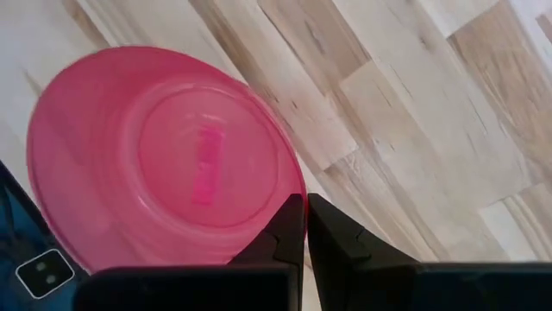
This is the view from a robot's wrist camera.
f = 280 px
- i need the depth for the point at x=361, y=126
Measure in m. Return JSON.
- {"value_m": 0.215}
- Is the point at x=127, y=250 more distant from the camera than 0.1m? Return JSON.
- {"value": true}
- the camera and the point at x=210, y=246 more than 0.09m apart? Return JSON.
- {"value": true}
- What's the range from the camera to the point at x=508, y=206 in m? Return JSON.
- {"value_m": 0.202}
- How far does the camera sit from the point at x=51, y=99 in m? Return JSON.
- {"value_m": 0.119}
